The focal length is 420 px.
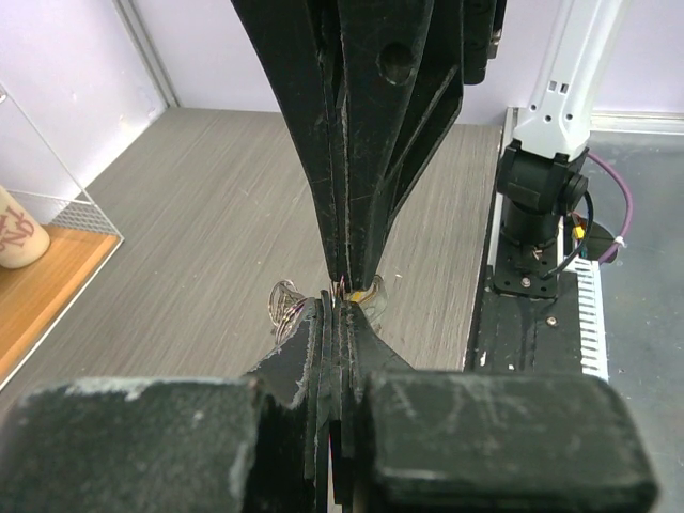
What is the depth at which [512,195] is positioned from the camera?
1.506ft

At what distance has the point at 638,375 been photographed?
41.0cm

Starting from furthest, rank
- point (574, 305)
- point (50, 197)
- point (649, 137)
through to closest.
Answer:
point (50, 197) → point (649, 137) → point (574, 305)

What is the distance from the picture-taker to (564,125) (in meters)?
0.394

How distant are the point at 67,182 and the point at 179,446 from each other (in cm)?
88.3

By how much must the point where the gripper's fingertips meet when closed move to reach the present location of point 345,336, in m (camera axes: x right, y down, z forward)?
(0.004, 0.001, -0.046)

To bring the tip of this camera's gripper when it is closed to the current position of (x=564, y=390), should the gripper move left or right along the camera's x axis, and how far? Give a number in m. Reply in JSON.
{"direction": "right", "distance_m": 0.022}

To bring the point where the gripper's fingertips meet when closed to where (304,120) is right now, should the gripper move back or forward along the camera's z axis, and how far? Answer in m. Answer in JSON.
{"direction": "back", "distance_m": 0.039}

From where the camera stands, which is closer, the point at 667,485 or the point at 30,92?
the point at 667,485

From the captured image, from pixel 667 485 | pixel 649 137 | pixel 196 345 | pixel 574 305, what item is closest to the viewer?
pixel 667 485

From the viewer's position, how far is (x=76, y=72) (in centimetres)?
73.8

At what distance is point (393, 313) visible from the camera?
0.496m

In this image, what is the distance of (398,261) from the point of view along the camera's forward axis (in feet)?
1.795

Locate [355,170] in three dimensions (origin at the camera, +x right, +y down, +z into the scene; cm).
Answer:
(0.3, -2.4, 11.5)

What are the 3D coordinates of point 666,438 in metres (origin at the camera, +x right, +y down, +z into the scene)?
(0.289, 0.161, 0.370)

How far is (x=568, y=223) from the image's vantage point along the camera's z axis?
0.543 metres

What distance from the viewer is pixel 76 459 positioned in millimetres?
30

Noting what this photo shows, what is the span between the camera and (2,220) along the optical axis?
22.39 inches

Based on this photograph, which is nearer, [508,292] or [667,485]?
[667,485]

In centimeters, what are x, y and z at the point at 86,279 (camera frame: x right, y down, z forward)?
(-36.7, 3.0, 59.4)

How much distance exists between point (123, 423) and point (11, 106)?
835 millimetres

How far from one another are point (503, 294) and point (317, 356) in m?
0.445

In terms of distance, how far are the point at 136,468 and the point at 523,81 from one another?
793mm

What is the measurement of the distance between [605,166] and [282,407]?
0.636 meters

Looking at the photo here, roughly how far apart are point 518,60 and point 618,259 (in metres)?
0.363

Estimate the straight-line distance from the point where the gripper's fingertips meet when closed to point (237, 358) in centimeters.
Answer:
36.9
